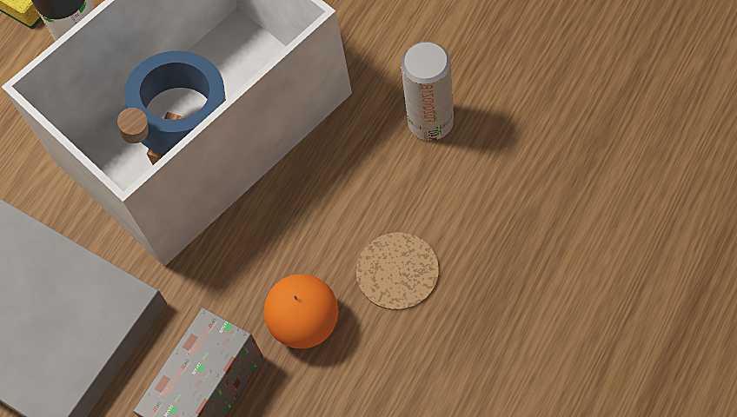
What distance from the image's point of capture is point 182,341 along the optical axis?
1235 millimetres

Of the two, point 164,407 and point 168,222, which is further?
point 168,222

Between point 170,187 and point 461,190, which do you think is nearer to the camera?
point 170,187

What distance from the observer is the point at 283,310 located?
1243 mm

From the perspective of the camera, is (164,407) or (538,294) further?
(538,294)

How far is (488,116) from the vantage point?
139.8 cm

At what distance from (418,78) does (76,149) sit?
1.185 ft

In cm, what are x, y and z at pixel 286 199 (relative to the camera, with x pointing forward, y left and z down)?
(137.6, 9.3, -1.0)

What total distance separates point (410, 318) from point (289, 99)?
0.894 ft

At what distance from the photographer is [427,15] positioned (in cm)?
146.5

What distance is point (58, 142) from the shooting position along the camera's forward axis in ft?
4.101

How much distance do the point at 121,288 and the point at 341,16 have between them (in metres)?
0.433

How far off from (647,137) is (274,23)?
1.491ft

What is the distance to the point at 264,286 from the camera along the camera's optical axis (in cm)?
133.2

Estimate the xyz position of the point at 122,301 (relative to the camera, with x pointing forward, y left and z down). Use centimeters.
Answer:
(129.6, 26.4, 10.0)

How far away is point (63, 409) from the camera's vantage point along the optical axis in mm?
1250

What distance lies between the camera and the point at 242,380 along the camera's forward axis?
50.02 inches
